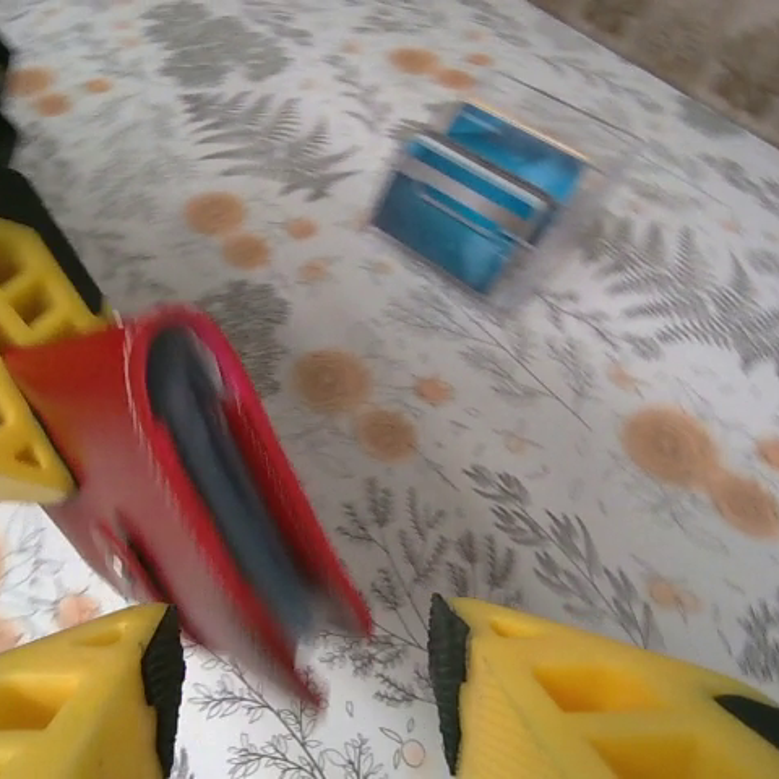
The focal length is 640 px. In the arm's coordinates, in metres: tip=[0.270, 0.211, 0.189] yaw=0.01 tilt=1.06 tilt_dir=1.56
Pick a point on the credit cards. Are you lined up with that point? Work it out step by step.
Credit cards: pixel (484, 195)
Where the gripper would land if lowered straight down: (286, 755)
Error right in the picture ≈ 0.107 m
Error up in the picture ≈ 0.259 m
Picture right, in the arm's axes = (cos(yaw), sin(yaw)) = (cos(0.01), sin(0.01)) = (1.000, 0.010)
Picture up, in the arm's axes = (-sin(yaw), cos(yaw)) = (-0.010, 1.000)
Move = error right × picture right + error up × picture up = 0.107 × (1.000, 0.010) + 0.259 × (-0.010, 1.000) = (0.104, 0.260) m
Goal = tip + move = (0.270, 0.211) + (0.104, 0.260) = (0.374, 0.471) m
Distance to move = √(0.104² + 0.260²) = 0.280 m
Lined up (within 0.02 m)? 0.280 ≥ 0.02, so no
